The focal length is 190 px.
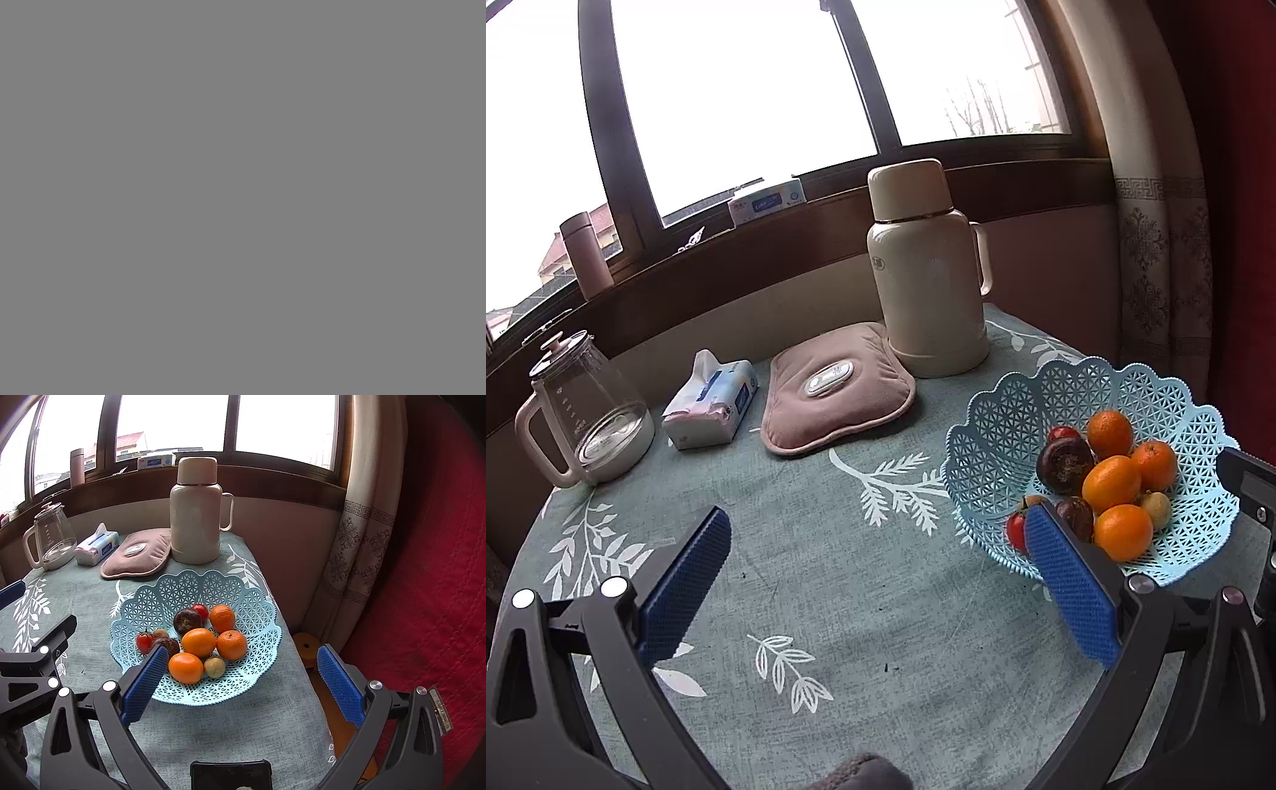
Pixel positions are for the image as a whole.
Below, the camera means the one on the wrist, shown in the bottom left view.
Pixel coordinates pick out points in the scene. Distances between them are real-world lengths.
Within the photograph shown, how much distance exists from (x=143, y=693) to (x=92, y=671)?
205 millimetres

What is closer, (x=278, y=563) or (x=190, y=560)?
(x=190, y=560)

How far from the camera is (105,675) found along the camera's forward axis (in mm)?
188

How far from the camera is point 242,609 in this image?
0.936 feet

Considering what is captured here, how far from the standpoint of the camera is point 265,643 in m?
0.229

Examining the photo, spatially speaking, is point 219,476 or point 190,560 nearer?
point 190,560

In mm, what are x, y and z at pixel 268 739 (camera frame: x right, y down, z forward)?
(29, 153, 151)

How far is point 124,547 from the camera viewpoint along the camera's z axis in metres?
0.402

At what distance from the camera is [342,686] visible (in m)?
0.075

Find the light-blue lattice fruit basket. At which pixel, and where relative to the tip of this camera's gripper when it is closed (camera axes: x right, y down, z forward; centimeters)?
[243, 595], offset (0.3, -3.5, 15.9)

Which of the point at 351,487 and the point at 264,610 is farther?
the point at 351,487

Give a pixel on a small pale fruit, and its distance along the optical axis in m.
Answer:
(214, 667), 0.203 m

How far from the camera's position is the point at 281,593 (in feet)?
3.063

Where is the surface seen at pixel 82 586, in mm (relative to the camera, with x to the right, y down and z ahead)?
(-360, -16, 312)

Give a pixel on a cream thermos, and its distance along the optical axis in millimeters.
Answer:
(196, 515), 364 millimeters

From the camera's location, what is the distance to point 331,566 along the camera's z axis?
31.68 inches

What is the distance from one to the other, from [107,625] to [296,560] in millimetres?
783

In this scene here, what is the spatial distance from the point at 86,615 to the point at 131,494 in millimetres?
464

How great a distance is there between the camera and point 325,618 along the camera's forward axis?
90.8cm

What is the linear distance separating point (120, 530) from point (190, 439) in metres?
0.458
